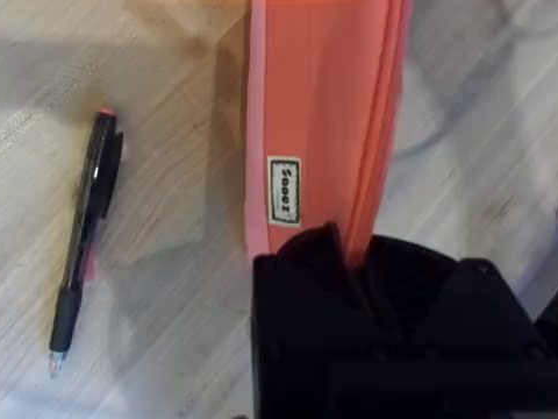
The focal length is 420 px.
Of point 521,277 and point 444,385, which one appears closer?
point 444,385

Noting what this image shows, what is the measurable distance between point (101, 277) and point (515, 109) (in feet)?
1.077

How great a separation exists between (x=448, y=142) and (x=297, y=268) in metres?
0.232

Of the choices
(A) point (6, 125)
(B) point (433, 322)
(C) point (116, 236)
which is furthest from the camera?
(C) point (116, 236)

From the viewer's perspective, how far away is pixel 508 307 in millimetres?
116

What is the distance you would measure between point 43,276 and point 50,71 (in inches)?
4.16

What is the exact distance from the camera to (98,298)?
0.229m

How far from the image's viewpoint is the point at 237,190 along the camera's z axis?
257 millimetres

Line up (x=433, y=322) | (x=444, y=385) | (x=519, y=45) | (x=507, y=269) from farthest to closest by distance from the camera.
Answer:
(x=507, y=269) → (x=519, y=45) → (x=433, y=322) → (x=444, y=385)

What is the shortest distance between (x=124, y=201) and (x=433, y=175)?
219mm

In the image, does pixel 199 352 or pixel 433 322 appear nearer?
pixel 433 322

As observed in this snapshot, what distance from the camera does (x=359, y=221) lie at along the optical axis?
0.158m

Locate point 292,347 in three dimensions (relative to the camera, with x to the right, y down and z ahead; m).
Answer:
(0.003, 0.034, 0.106)

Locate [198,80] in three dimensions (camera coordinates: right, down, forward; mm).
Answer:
(-46, -73, 237)

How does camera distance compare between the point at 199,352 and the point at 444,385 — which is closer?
the point at 444,385

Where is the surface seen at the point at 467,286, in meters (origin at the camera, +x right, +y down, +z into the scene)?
(0.053, 0.022, 0.124)

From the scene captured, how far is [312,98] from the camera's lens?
0.187m

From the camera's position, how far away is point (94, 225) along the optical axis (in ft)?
0.717

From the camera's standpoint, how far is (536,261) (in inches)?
15.22

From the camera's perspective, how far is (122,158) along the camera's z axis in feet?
0.739

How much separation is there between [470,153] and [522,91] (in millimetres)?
69

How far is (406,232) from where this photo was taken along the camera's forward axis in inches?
12.49

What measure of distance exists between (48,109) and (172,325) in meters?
0.138
